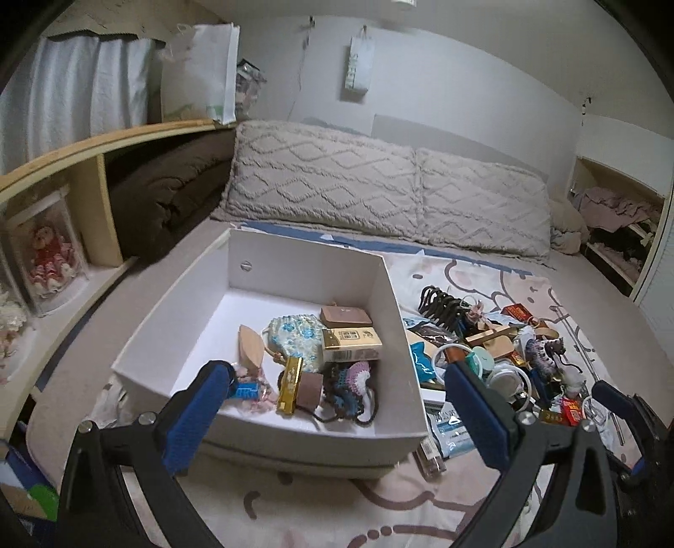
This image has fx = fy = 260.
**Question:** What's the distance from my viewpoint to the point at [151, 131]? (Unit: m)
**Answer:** 0.394m or so.

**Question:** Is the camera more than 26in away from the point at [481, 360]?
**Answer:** no

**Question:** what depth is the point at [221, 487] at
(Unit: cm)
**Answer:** That's 18.3cm.

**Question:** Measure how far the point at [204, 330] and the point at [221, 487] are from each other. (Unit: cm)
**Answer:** About 23.2cm apart.

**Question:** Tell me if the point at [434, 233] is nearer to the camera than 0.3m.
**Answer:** no

